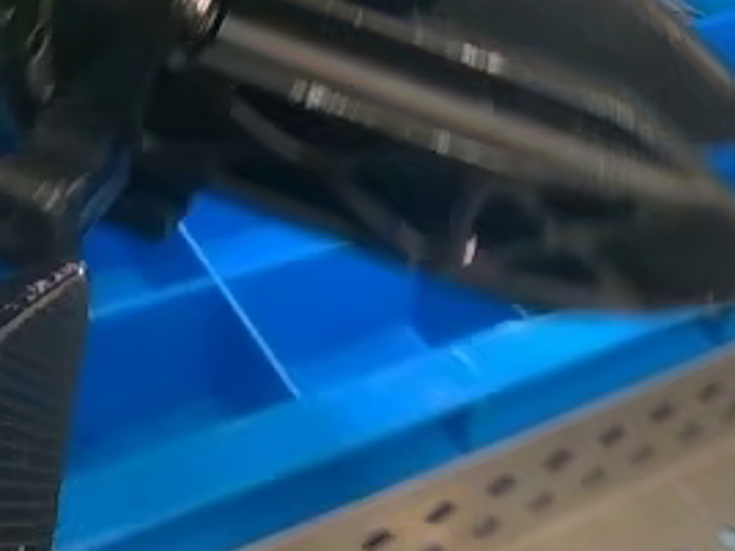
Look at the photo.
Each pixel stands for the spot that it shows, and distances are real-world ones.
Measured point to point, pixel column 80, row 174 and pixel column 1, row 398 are 46 millimeters apart.
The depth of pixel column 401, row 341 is 300 millimeters.
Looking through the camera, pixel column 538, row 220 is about 121 millimeters away.
